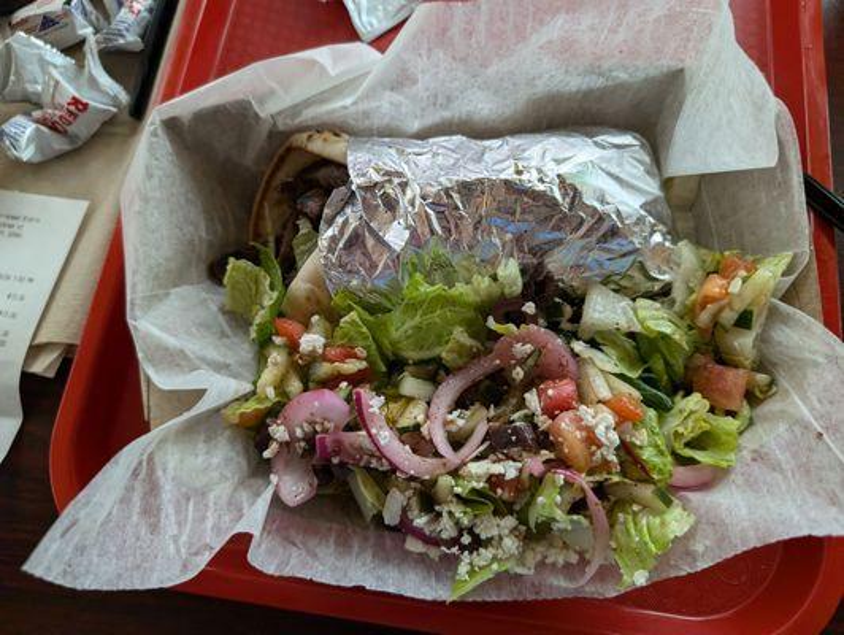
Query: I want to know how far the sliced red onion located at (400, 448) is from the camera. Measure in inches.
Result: Maybe 18 in.
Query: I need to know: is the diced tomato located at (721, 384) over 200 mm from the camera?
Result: yes
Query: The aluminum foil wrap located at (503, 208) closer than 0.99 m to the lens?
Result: yes
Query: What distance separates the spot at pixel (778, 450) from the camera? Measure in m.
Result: Maybe 0.46 m.
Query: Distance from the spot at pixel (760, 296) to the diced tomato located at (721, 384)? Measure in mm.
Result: I'd say 38 mm.
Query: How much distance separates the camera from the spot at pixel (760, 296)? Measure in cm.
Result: Somewhere near 47 cm.
